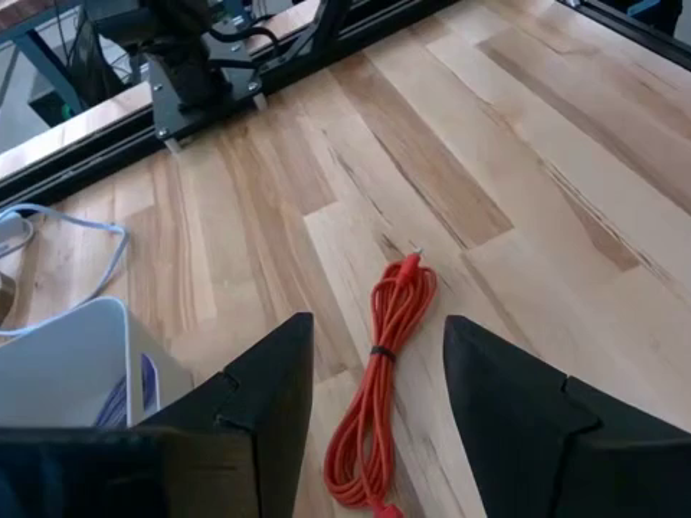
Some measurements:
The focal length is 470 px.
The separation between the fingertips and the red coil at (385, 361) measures 17 centimetres.
